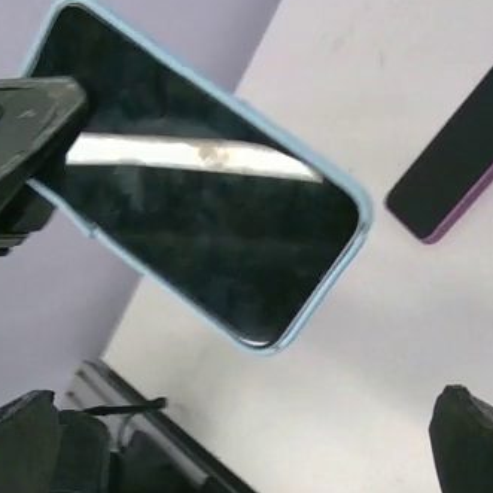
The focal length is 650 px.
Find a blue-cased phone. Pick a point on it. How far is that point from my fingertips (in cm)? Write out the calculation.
Where the fingertips would meet: pixel (249, 400), depth ≈ 14.9 cm
Blue-cased phone: pixel (189, 183), depth ≈ 23.9 cm
Ahead = object depth − fingertip depth = 23.9 − 14.9 = 9.0 cm
Right of the fingertips ≈ -2.3 cm
Down from the fingertips ≈ -7.0 cm
Straight-line distance = √(ahead² + right² + down²) = √(9.0² + (-2.3)² + (-7.0)²) = 11.6 cm
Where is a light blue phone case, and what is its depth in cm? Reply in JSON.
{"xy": [329, 172], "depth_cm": 22.0}
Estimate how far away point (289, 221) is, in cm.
22.7
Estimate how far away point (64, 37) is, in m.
0.246
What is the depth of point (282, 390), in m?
0.512
